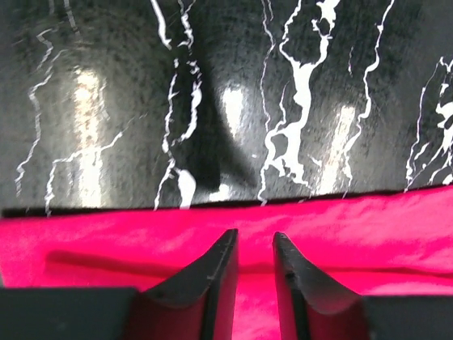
Robot self-check: advance 7 centimeters in gripper direction; still short of the red cloth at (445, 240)?
No.
what sideways move puts the gripper in line with the red cloth? A rough figure will do. Reply in plain English.
Should be 14 centimeters right.
